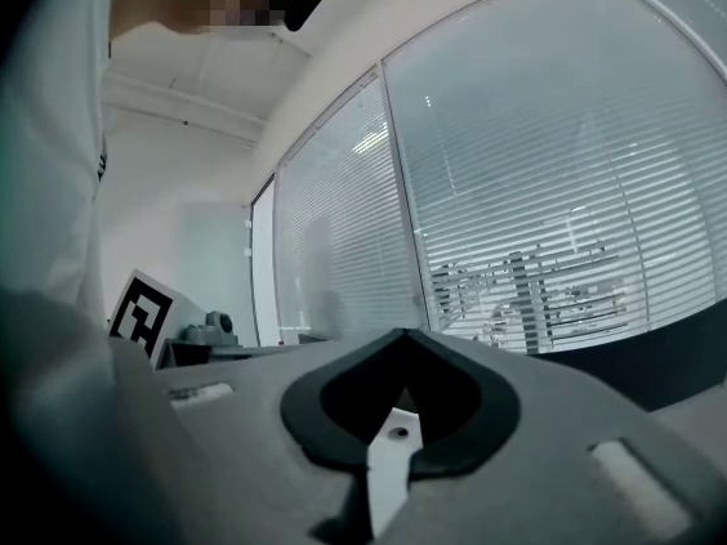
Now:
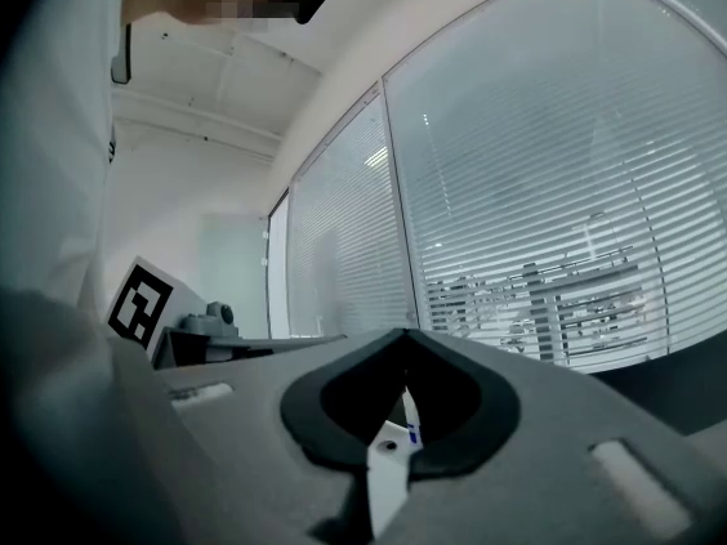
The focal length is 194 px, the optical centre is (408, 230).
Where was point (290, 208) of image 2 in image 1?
[276, 195]
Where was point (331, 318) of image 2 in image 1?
[321, 309]
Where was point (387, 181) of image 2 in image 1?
[388, 165]
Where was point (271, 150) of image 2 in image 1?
[254, 134]
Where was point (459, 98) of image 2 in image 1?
[466, 86]
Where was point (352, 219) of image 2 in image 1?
[349, 205]
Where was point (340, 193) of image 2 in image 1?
[335, 178]
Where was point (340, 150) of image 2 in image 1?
[334, 133]
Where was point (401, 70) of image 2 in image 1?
[402, 54]
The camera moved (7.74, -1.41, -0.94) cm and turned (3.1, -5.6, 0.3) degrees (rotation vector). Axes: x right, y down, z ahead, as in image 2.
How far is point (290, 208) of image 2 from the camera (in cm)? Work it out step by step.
Match in image 1: (276, 195)
Lens distortion: too large to triangulate
Depth ~ 142.8 cm
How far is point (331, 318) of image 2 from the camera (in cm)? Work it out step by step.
Match in image 1: (321, 309)
Lens distortion: too large to triangulate
Depth ~ 87.3 cm
